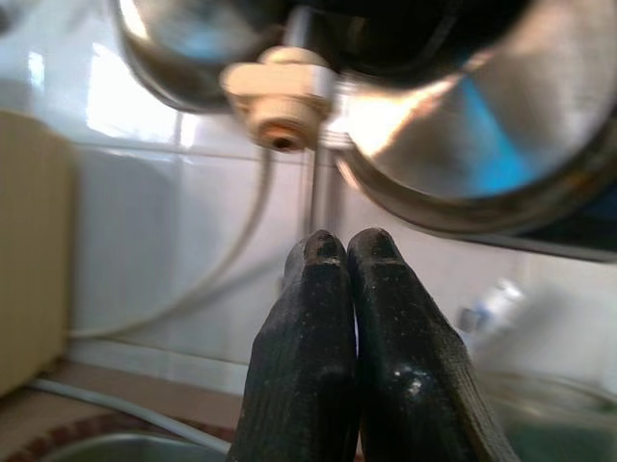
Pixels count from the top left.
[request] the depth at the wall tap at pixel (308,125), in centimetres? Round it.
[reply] Looks like 21 cm.
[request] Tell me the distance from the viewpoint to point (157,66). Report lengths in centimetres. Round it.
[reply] 34 cm, roughly.
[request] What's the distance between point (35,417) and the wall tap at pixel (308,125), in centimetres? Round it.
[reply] Close to 39 cm.
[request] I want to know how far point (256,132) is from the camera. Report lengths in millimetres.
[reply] Its depth is about 225 mm.
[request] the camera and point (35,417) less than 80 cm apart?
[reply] yes
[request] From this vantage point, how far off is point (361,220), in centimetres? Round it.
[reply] Somewhere near 41 cm.
